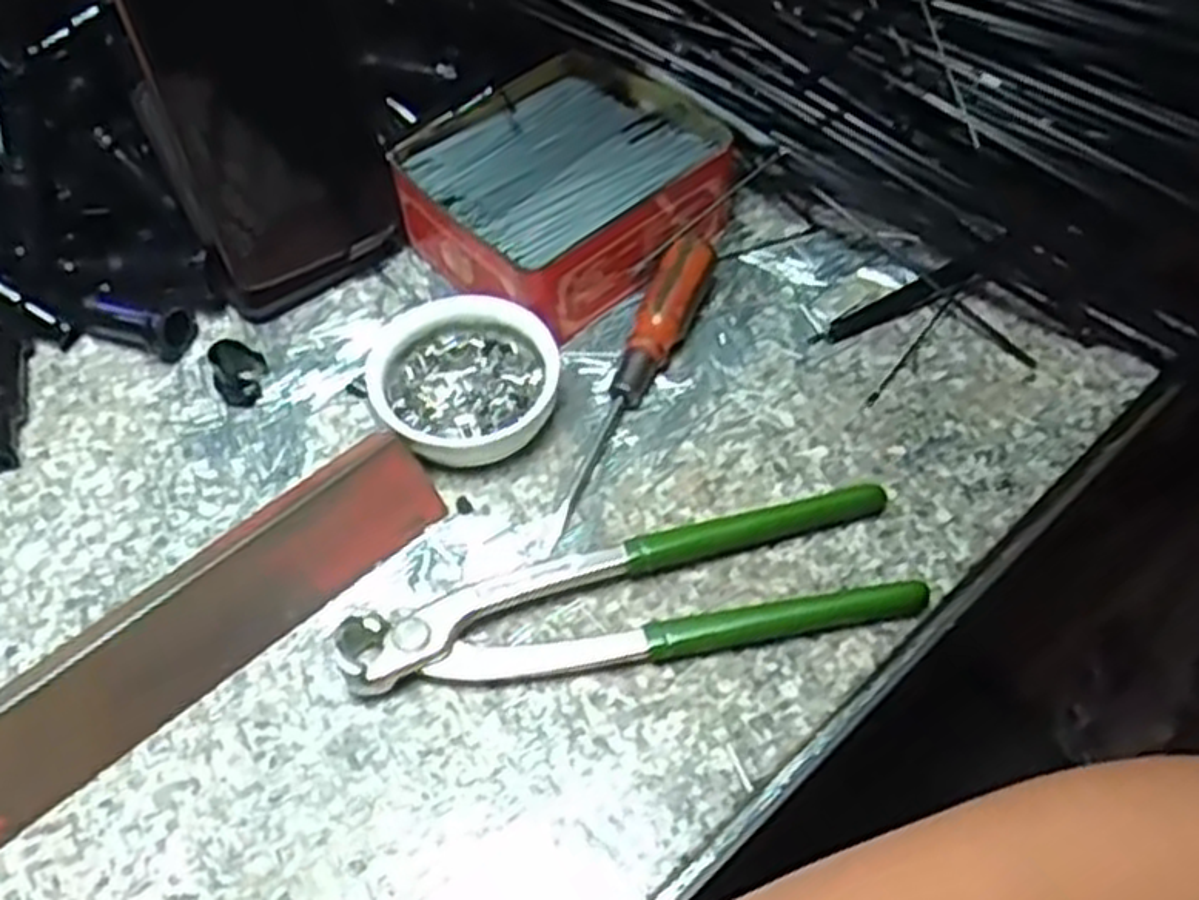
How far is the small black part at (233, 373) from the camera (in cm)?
44.5
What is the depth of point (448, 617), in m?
0.382
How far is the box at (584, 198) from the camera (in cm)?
48.0
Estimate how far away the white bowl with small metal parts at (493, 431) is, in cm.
43.6
